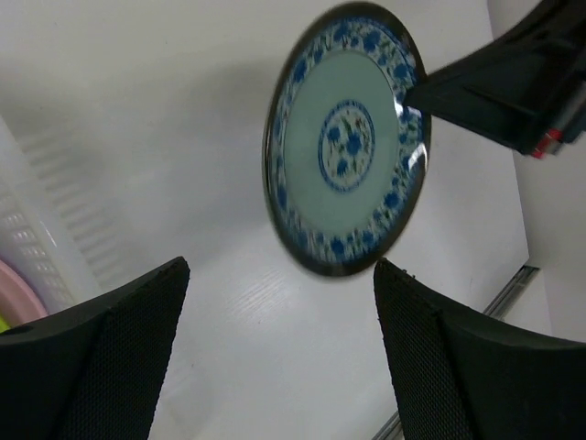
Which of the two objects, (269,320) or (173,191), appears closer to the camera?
(173,191)

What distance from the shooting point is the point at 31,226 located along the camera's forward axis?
0.188m

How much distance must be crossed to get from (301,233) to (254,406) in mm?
268

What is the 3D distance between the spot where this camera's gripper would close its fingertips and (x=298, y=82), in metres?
0.093

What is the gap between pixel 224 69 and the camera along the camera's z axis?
349mm

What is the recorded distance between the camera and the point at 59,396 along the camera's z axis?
2.75 inches

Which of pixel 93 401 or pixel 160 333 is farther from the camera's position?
pixel 160 333

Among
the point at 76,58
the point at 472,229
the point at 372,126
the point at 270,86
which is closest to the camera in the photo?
the point at 372,126

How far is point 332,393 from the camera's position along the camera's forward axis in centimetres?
45.1

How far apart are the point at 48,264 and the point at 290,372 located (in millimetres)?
293

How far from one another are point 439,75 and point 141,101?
238mm

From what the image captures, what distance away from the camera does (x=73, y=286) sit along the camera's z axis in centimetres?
19.7

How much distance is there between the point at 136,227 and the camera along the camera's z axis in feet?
1.016

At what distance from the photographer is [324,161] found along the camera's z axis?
214 mm

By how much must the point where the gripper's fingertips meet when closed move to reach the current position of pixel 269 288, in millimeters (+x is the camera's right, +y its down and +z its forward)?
(-19, 54, 241)

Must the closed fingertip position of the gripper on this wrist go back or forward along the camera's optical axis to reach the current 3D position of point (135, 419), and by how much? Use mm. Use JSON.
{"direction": "back", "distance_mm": 47}

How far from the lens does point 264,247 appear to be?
0.384 m

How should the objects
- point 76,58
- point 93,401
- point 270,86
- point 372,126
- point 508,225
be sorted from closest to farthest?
point 93,401 → point 372,126 → point 76,58 → point 270,86 → point 508,225

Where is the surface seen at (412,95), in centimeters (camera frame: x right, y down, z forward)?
(7.9, -8.4, 23.6)

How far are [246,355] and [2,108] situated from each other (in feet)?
0.980

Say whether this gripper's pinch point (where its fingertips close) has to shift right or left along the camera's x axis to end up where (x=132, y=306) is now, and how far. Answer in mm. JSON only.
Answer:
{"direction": "left", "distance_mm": 39}

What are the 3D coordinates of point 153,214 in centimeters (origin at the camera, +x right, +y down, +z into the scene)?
(-12.3, -0.8, 31.7)

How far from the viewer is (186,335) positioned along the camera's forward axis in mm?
339

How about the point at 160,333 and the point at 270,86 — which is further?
the point at 270,86

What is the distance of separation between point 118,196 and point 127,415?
23.9 cm

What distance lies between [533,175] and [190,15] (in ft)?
2.236

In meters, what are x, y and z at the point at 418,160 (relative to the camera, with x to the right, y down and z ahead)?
(0.090, -0.045, 0.256)
